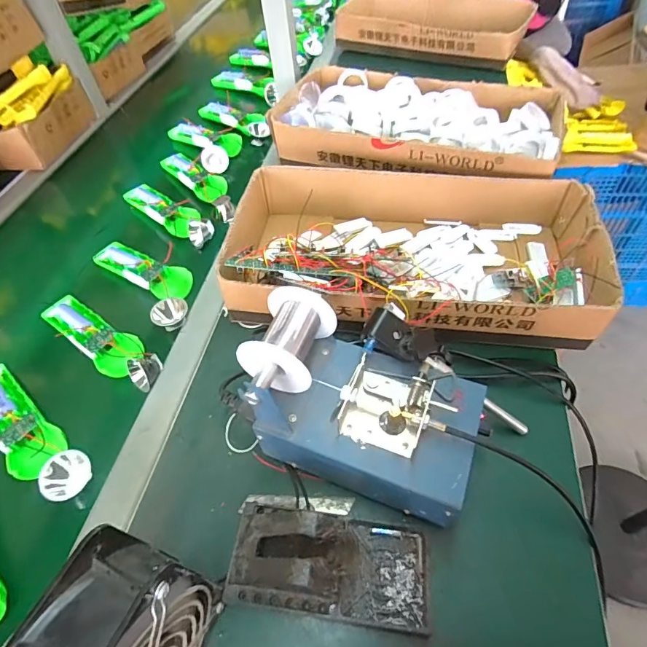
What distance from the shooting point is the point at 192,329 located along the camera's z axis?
19.95 inches

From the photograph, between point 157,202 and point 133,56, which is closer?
point 157,202

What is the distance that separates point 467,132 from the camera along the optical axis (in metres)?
0.621

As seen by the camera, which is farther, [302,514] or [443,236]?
[443,236]

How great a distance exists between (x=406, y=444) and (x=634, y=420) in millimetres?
1249

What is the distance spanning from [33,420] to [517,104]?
80.6 centimetres

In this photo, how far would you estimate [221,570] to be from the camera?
1.131 feet

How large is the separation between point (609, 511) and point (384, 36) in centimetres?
126.4

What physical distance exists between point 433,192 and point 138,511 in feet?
1.683

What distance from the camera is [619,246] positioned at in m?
1.311

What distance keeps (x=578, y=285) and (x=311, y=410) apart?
13.62 inches

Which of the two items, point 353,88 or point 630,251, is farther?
point 630,251

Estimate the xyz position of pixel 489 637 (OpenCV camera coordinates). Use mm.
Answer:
(127, 239, 315)

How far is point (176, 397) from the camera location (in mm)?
456

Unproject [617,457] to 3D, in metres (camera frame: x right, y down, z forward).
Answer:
(0.839, 0.381, 1.183)

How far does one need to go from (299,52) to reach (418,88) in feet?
1.559

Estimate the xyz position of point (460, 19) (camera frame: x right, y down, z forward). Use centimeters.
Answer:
(34.2, -75.8, 103.4)

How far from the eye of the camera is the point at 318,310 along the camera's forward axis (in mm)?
371

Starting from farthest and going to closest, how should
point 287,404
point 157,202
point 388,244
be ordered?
point 157,202
point 388,244
point 287,404

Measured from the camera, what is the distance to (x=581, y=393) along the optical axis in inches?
51.66

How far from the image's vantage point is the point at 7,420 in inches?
16.96

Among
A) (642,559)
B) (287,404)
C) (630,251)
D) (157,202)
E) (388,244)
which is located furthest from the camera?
(630,251)

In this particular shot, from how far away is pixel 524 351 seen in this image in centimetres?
46.7
